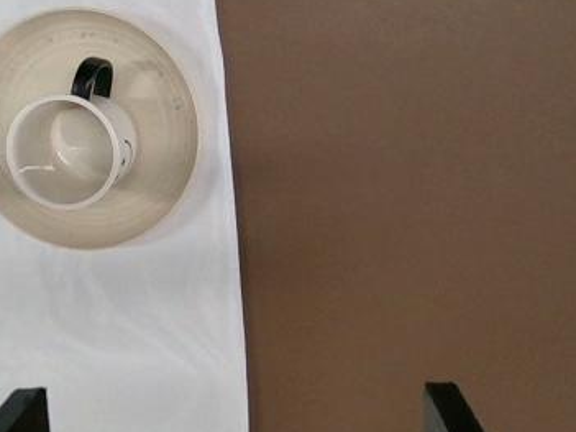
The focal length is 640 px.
What's the depth to the surface at (112, 314)?
64.8 cm
Camera distance of the surface at (141, 101)?
59.6 cm
Based on this photo, what's the distance between the surface at (141, 101) and the surface at (228, 69)?
8.8 cm
Along the viewing direction, how far away is the surface at (222, 22)?
58.5 cm
Between the surface at (112, 314) and the surface at (235, 225), how far is it?
15.6 cm
Estimate how far from the lens the surface at (228, 69) is.
59.5 cm
I want to know how far the surface at (301, 53) is from the camera.
58.9 cm
What's the z-distance of the surface at (143, 181) from the camera?
61.1 cm
